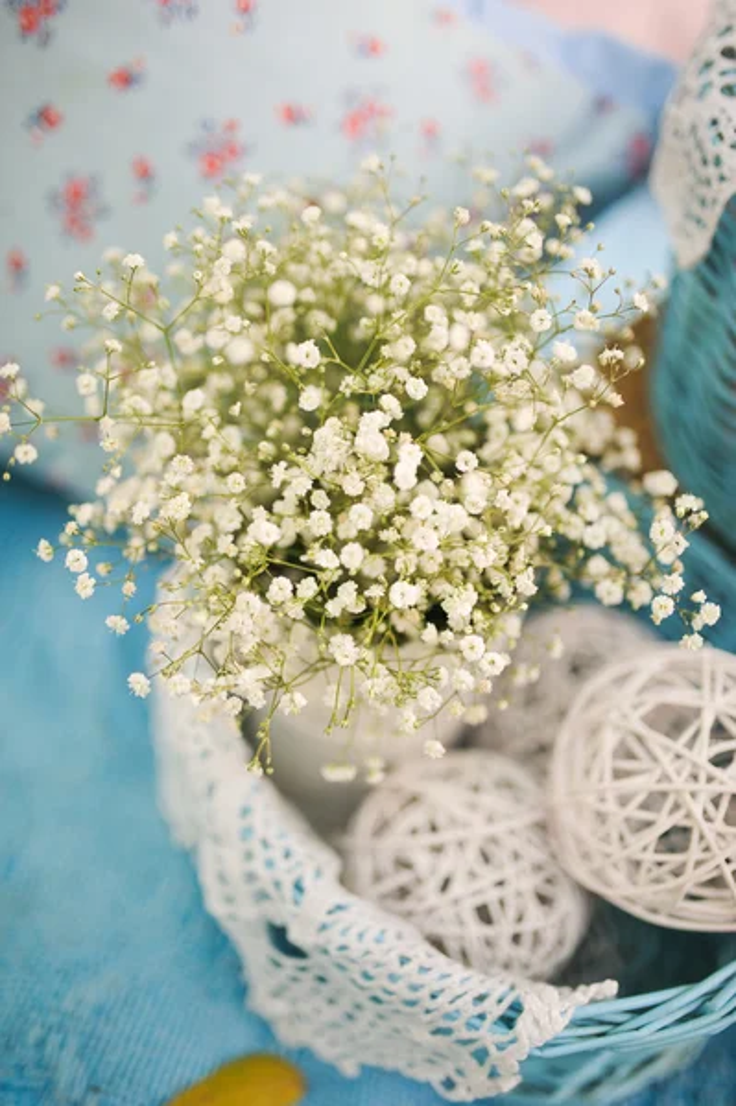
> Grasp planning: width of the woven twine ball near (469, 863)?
78 millimetres.
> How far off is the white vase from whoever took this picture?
402 millimetres.
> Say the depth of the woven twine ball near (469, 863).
382 millimetres.
